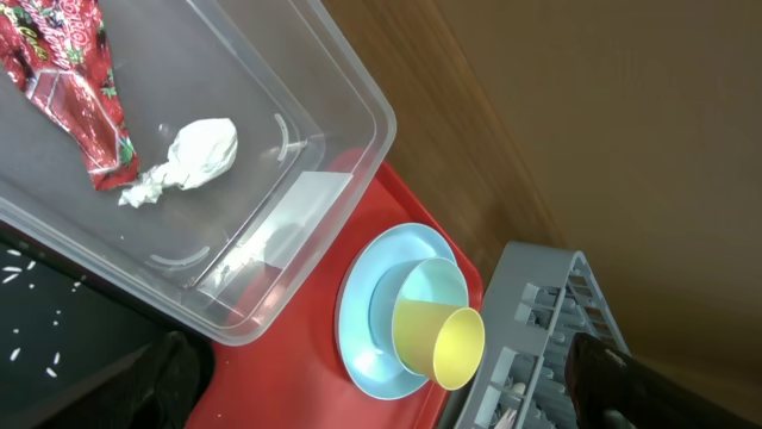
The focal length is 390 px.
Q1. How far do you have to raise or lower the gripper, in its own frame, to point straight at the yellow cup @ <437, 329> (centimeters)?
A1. Down by 16.5 cm

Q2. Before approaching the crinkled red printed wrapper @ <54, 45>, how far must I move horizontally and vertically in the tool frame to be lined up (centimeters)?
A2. Left by 18.2 cm, up by 6.3 cm

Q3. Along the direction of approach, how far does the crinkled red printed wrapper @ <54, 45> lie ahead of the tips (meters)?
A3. 0.162 m

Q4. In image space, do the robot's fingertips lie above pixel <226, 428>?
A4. Yes

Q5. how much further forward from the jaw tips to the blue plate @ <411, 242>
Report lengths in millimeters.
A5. 298 mm

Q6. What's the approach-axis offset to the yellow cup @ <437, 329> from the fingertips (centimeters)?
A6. 18.8 cm

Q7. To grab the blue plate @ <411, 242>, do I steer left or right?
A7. Right

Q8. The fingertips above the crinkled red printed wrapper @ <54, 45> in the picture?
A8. No

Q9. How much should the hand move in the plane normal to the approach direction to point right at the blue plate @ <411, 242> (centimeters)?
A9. Right by 3.3 cm, down by 14.2 cm

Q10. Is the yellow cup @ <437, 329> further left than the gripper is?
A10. No

